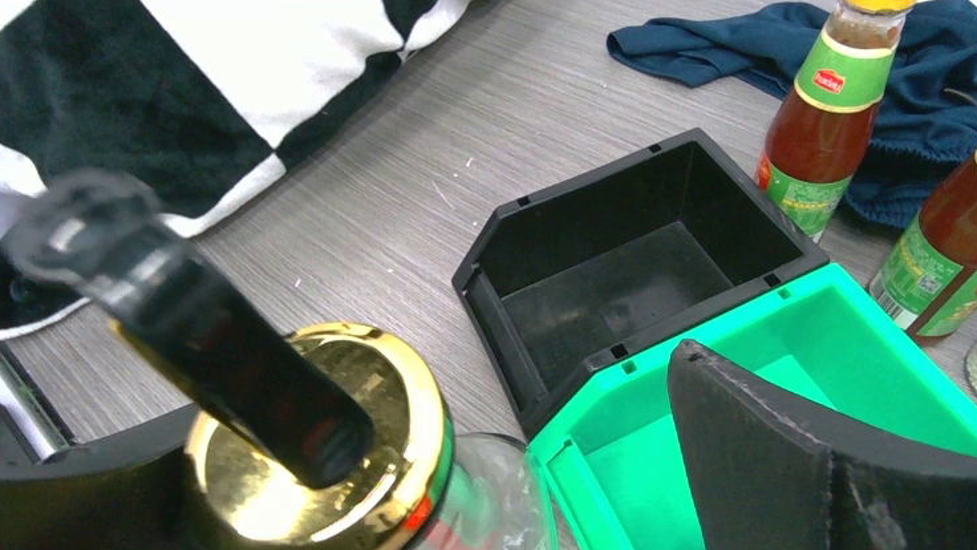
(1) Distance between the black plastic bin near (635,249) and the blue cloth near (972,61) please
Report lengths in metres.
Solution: Looks like 0.253m.
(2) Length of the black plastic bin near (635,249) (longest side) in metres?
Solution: Best guess, 0.181m.
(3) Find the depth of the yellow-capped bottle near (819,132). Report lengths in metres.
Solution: I'd say 0.298m.
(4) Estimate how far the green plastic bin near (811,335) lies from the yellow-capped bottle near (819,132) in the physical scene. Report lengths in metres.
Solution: Around 0.110m.
